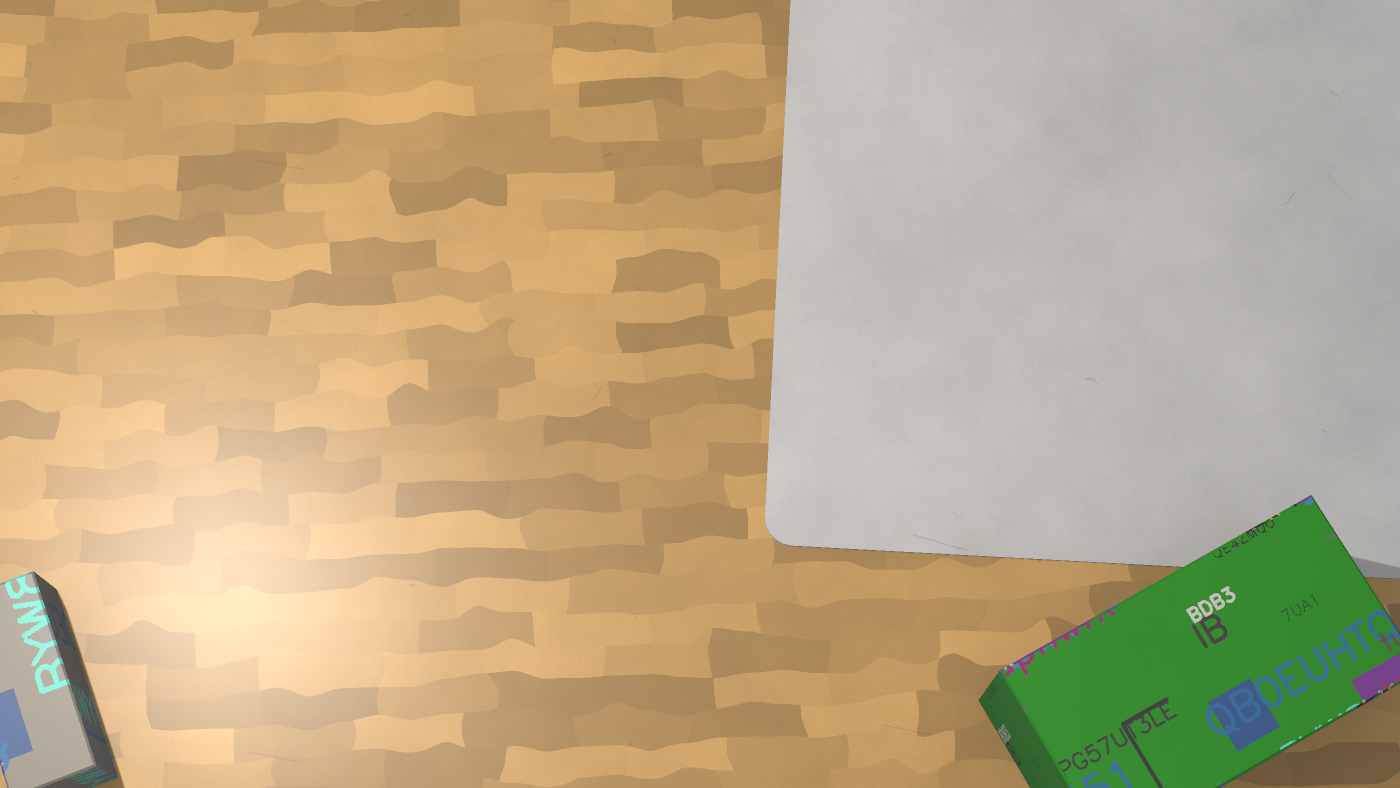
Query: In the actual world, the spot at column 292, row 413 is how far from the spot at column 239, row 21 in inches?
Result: 6.4 in
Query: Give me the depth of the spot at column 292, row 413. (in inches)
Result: 36.1 in
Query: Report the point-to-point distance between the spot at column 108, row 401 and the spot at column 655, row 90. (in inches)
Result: 9.5 in
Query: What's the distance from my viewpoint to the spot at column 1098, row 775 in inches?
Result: 32.0 in
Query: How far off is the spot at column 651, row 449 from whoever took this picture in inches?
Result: 35.9 in
